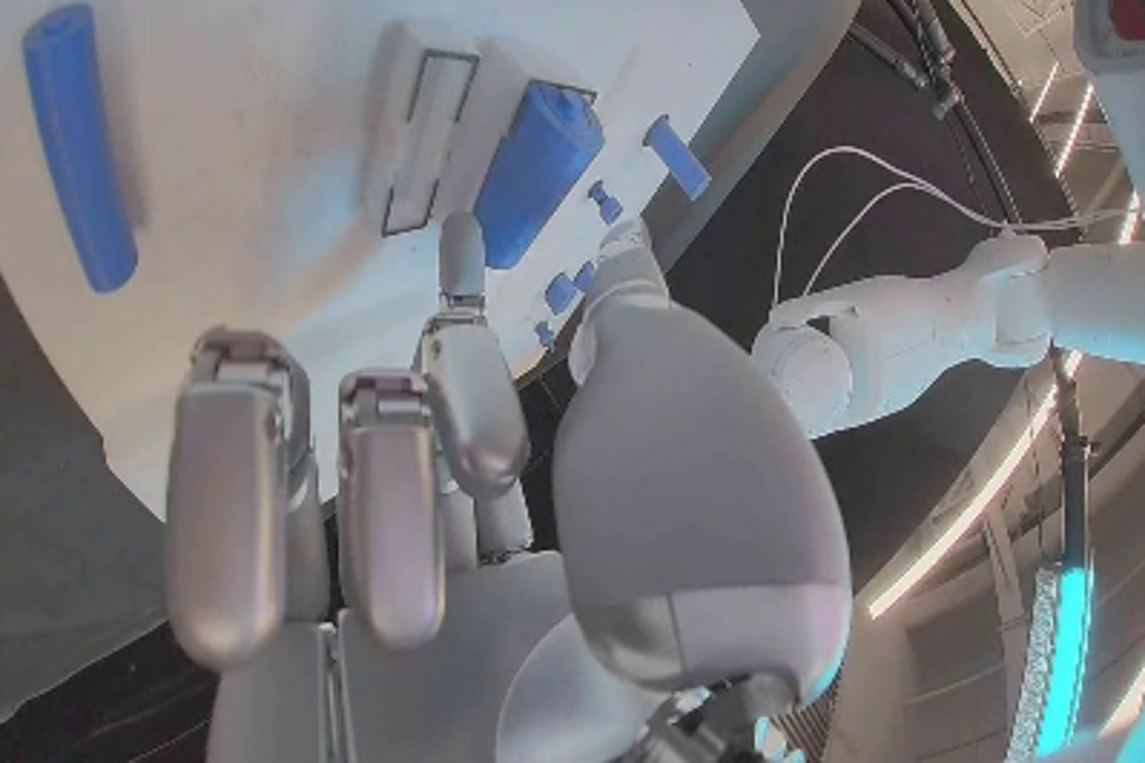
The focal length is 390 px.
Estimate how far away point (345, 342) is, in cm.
17.2
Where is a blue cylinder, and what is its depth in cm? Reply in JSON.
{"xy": [552, 139], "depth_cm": 11.7}
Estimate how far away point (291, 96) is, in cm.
7.8
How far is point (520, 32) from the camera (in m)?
0.11
